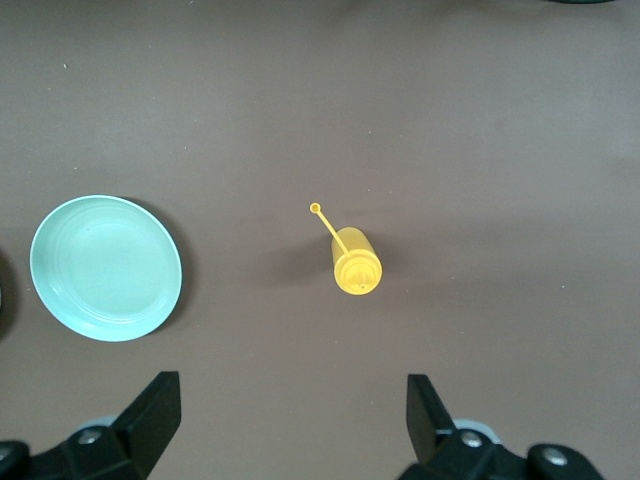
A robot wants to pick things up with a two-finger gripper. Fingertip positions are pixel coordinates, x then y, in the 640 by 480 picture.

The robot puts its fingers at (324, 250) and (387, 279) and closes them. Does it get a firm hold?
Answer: Yes

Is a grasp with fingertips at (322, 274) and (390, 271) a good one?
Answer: Yes

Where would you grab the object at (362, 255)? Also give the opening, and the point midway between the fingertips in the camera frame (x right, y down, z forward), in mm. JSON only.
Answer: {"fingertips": [[331, 288], [363, 234]], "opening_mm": 66, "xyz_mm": [26, 21, 405]}

